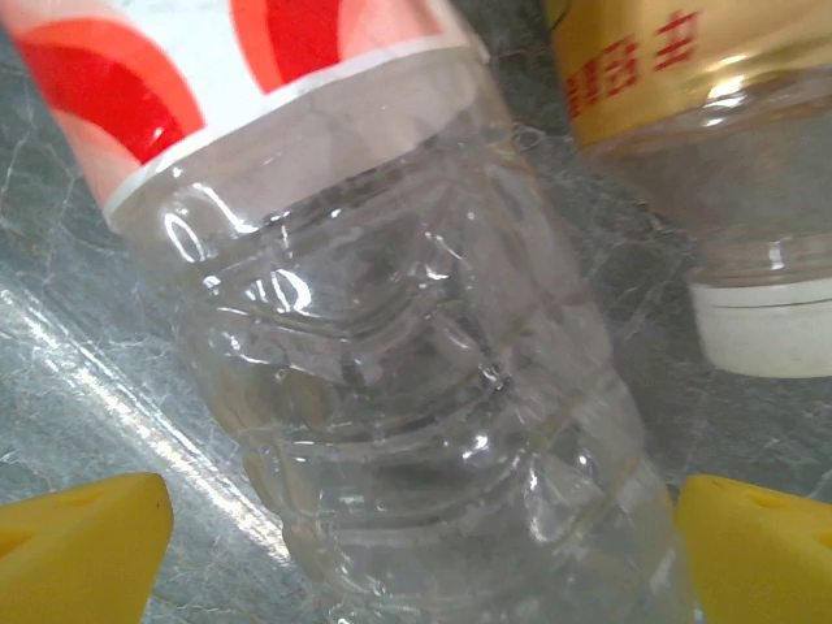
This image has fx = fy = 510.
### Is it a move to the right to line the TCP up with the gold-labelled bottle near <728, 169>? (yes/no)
yes

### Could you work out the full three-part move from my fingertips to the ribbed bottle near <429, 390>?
right 0.1 centimetres, up 0.9 centimetres, forward 2.2 centimetres

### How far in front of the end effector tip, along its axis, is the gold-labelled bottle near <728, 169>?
0.9 centimetres

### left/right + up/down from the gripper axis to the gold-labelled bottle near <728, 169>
right 4.6 centimetres, up 5.8 centimetres

